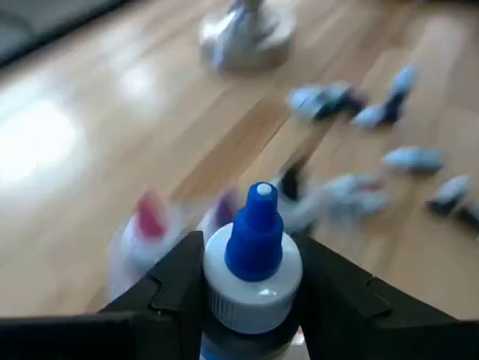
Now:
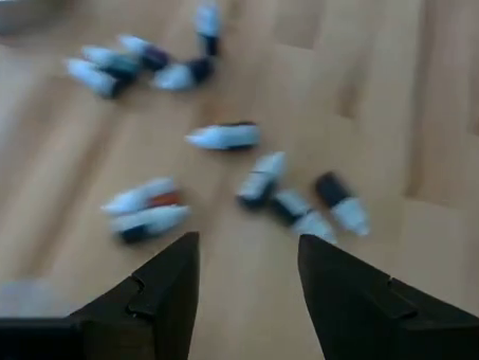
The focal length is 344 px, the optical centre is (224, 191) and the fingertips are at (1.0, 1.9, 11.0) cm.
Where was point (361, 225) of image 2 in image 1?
out of view
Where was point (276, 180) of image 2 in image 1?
[463, 195]
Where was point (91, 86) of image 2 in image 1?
[298, 113]
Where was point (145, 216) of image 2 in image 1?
[356, 198]
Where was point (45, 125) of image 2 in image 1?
[263, 132]
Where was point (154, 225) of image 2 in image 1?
[362, 206]
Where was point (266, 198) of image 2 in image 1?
[453, 207]
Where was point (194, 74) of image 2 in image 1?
[383, 118]
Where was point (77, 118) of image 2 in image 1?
[286, 133]
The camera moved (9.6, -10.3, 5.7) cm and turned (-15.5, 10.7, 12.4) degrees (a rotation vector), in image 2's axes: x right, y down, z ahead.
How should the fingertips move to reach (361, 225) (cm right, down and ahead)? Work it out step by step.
Same point in image 1: out of view, so can't triangulate
Depth by eye ≈ 22.7 cm
Right of the camera = (x − centre x) × depth / focal length = (361 − 224) × 22.7 / 344 = 9.0 cm
Down from the camera = (y − centre y) × depth / focal length = (225 − 191) × 22.7 / 344 = 2.2 cm
From the fingertips = (right, down, depth) − fingertips = (9.0, 2.2, 22.7) − (1.0, 1.9, 11.0) = (8.0, 0.3, 11.7) cm
Between the fingers? no
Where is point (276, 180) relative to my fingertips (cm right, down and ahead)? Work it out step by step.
Same point in image 1: (463, 195)
Lens distortion: small
With the camera's turn undone = (463, 195) rotated by (15.5, -10.7, -12.4) degrees = (373, 62)
Parallax in y = 62 − 180 = -118 px
Pixels from centre = 62 − 191 = -129 px
Depth = (focal length × move down − pixels from centre × move ahead) / parallax = (344 × (-10.3) − (-129) × 5.7) / (-118) = (-3543.2 − (-735.3)) / (-118) = -2807.9 / (-118) = 23.8 cm
Right of the camera = (x − centre x) × depth / focal length = (276 − 224) × 23.8 / 344 = 3.6 cm
Down from the camera = (y − centre y) × depth / focal length = (180 − 191) × 23.8 / 344 = -0.8 cm
From the fingertips = (right, down, depth) − fingertips = (3.6, -0.8, 23.8) − (1.0, 1.9, 11.0) = (2.6, -2.7, 12.8) cm
Between the fingers? no
